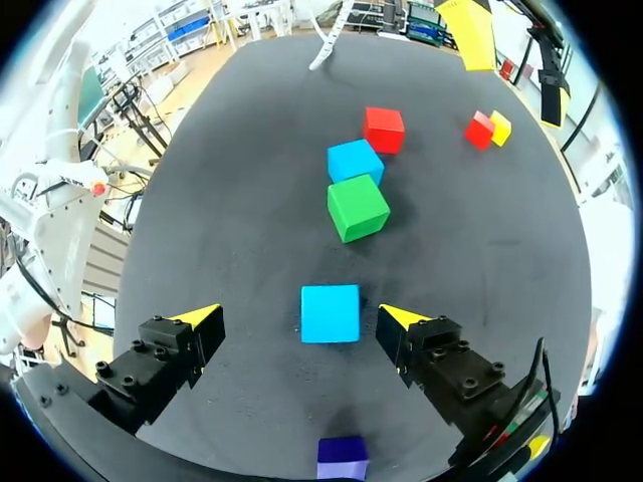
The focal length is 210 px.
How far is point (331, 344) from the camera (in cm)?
12.0
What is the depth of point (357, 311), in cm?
9.9
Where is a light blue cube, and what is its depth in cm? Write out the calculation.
Location: (332, 312)
Endpoints: (300, 313), (359, 313)
Apparent size = 359 - 300 = 59 px
Actual size ≈ 2.9 cm
Depth = focal length × actual size / apparent size = 210 × 2.9 / 59 = 10.3 cm
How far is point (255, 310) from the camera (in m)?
0.13
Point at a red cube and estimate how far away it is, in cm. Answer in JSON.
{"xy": [384, 129], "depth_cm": 14.6}
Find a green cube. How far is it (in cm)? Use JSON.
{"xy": [358, 207], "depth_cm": 12.1}
